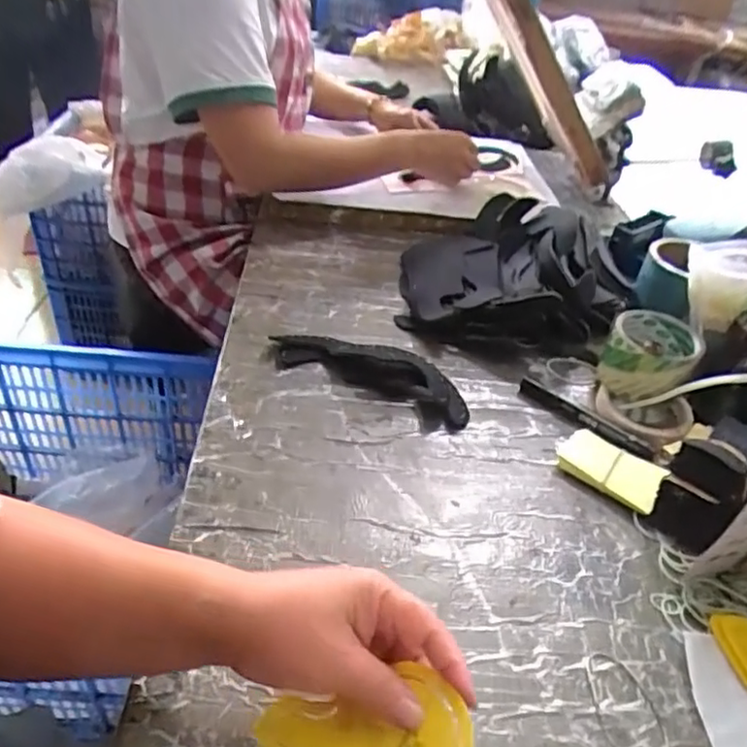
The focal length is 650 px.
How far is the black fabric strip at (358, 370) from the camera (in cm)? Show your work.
Edge pixels: (269, 337), (469, 412)
Actual size across the line of sight ~ 21.5 cm
Apparent size = sqrt((469 - 269)**2 + (412 - 337)**2) = 214 px
Distance from the camera = focal length * actual size / apparent size = 650 * 21.5 / 214 = 65.3 cm
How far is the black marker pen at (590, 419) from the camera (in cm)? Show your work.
Edge pixels: (520, 381), (656, 453)
Actual size across the line of sight ~ 15.3 cm
Apparent size = sqrt((656 - 520)**2 + (453 - 381)**2) = 154 px
Distance from the camera = focal length * actual size / apparent size = 650 * 15.3 / 154 = 64.6 cm
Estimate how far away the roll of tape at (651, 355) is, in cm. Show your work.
Edge pixels: (600, 355), (702, 355)
Actual size across the line of sight ~ 10.6 cm
Apparent size = 702 - 600 = 102 px
Distance from the camera = focal length * actual size / apparent size = 650 * 10.6 / 102 = 67.5 cm
